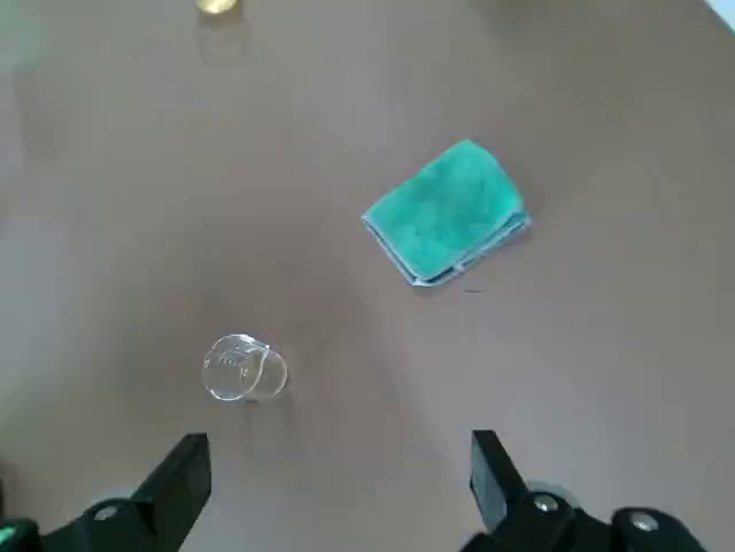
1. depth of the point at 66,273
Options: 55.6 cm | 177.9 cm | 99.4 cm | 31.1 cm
55.6 cm
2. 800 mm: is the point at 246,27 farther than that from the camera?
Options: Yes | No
No
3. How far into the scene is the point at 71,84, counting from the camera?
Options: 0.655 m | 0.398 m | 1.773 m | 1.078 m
0.655 m
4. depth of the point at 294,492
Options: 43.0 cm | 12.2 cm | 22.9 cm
43.0 cm
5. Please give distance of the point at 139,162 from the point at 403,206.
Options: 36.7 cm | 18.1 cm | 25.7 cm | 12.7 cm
36.7 cm
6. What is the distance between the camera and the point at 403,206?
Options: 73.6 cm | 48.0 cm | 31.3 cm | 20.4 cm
48.0 cm
